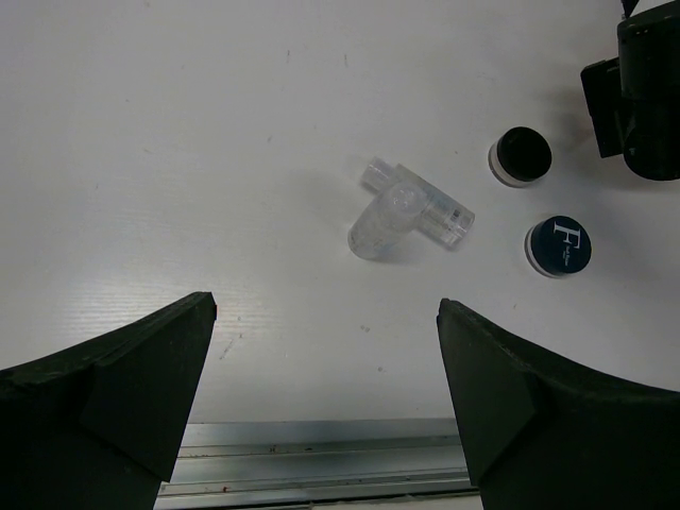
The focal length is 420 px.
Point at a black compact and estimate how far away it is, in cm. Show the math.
Pixel: (521, 156)
Endpoints: (497, 178), (543, 137)
Apparent span = √((543 - 497)² + (178 - 137)²) = 62 px
Real span ≈ 6.8 cm
Distance from the camera = focal length × real span / apparent span = 420 × 6.8 / 62 = 46.1 cm
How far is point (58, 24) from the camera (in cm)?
40.3
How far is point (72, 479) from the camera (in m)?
0.072
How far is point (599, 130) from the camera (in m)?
0.430
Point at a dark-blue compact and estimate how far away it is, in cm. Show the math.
Pixel: (558, 244)
Endpoints: (529, 262), (586, 233)
Apparent span = √((586 - 529)² + (262 - 233)²) = 64 px
Real span ≈ 6.8 cm
Distance from the camera = focal length × real span / apparent span = 420 × 6.8 / 64 = 44.6 cm
